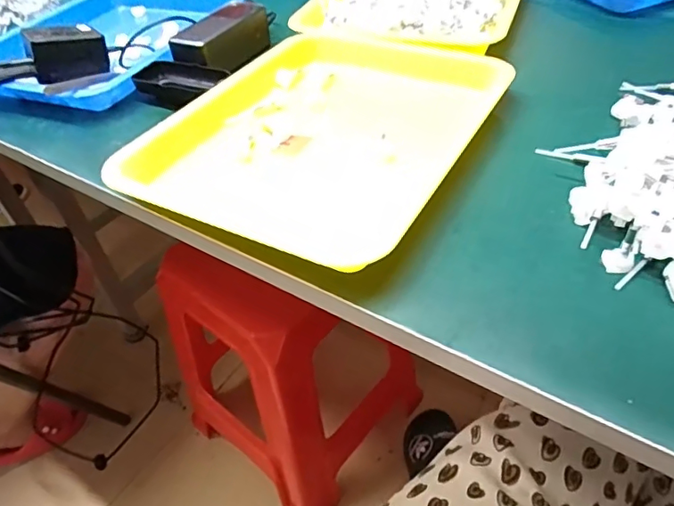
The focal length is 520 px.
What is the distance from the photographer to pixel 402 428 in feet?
3.303

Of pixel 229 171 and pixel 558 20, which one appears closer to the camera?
pixel 229 171

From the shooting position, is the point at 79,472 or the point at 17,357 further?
the point at 79,472

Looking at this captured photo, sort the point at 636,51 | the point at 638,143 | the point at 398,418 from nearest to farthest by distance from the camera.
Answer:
the point at 638,143, the point at 636,51, the point at 398,418

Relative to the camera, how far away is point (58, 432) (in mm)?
1044

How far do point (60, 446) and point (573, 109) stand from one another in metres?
1.119

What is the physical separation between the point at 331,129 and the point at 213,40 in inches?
7.70

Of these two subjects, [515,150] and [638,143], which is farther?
[515,150]

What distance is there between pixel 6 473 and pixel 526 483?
1.053 m

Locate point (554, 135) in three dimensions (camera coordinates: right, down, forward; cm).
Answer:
(19.4, -10.5, 46.2)

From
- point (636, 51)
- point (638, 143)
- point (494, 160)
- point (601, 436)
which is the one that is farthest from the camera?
point (636, 51)

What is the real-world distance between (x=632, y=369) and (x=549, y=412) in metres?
0.055

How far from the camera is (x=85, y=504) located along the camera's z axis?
98.3 centimetres

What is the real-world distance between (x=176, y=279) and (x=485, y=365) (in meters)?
0.559

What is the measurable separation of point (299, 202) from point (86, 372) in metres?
0.967

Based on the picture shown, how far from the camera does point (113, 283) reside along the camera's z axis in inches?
45.81

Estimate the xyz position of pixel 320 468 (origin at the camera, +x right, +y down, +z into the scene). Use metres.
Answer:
(-0.027, 0.356, 0.855)

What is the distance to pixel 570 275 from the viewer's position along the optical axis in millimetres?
342

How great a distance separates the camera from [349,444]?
891mm

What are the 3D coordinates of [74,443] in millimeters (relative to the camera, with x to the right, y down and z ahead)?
(-548, 397, 1078)

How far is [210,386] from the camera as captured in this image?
43.58 inches

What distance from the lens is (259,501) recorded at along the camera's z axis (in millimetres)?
926

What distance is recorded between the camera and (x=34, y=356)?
0.852 m
